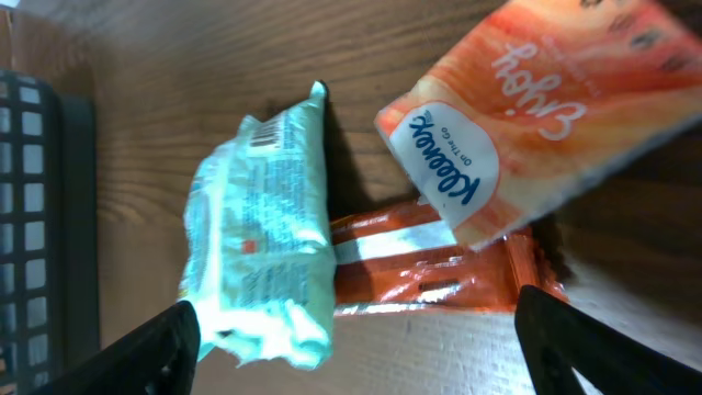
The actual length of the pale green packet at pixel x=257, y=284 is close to 10 centimeters.
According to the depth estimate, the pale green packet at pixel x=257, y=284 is 13 centimeters from the camera.
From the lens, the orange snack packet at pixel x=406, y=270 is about 13 centimeters away.
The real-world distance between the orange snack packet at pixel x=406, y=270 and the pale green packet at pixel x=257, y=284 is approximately 6 centimeters.
